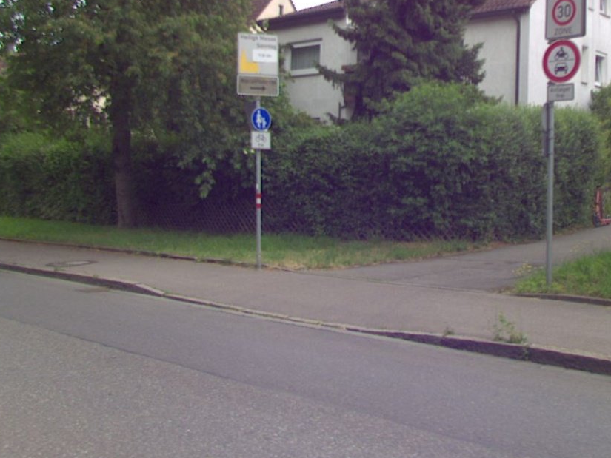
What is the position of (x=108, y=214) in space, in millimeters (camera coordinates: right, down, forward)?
(-6293, -506, 24738)

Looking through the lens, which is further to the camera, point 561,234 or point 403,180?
point 561,234

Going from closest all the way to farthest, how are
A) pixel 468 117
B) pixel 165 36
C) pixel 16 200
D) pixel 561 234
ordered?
pixel 468 117
pixel 165 36
pixel 561 234
pixel 16 200

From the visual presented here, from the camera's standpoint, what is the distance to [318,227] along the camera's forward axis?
56.6ft

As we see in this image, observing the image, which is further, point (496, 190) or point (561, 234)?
point (561, 234)

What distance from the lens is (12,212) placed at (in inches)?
1203

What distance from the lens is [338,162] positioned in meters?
16.7

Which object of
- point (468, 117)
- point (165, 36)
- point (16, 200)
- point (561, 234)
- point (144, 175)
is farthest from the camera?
point (16, 200)

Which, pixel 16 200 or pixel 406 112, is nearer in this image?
pixel 406 112

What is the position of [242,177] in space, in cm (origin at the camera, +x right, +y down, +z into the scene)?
(-151, -126, 1855)

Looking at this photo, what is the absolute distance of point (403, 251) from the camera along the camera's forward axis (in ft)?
49.1

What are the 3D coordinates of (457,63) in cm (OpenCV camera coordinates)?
(398, -423, 1883)

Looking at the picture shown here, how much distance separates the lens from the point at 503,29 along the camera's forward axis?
79.8 feet

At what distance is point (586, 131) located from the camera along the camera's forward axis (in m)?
19.5

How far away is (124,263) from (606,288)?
960 centimetres

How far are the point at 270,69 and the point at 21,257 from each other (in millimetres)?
7540

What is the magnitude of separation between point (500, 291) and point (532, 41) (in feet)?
51.9

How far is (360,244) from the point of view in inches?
652

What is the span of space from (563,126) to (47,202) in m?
18.9

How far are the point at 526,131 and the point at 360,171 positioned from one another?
421cm

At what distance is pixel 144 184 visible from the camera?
73.5 ft

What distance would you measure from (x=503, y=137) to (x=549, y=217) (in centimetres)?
340

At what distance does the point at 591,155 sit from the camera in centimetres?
1992
